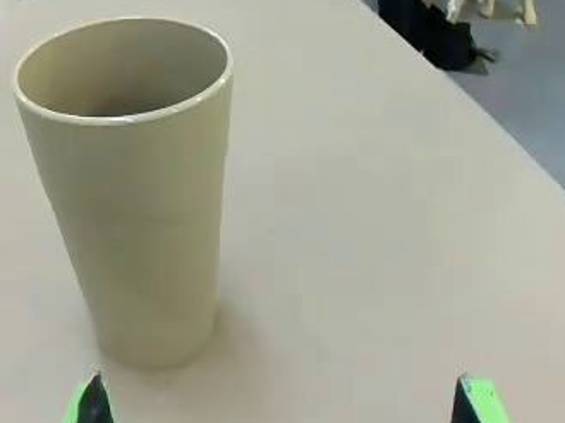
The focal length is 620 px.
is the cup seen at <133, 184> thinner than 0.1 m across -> yes
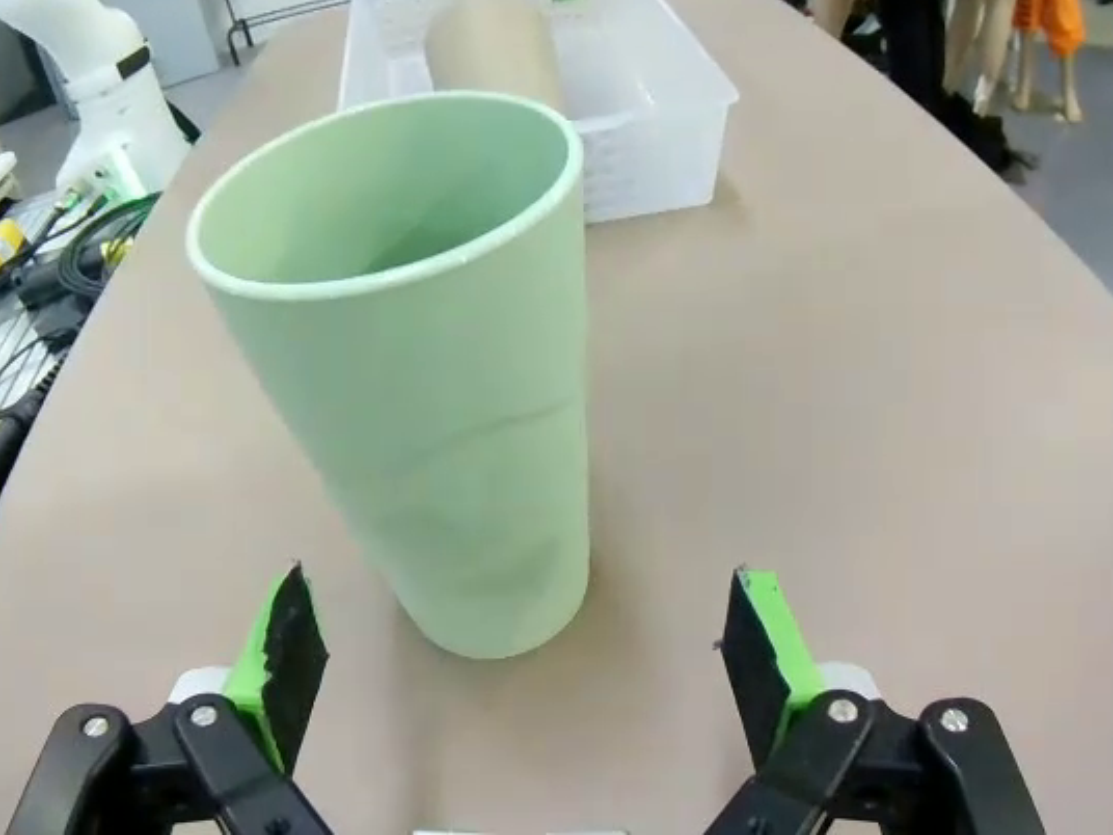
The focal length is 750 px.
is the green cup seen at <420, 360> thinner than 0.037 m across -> no
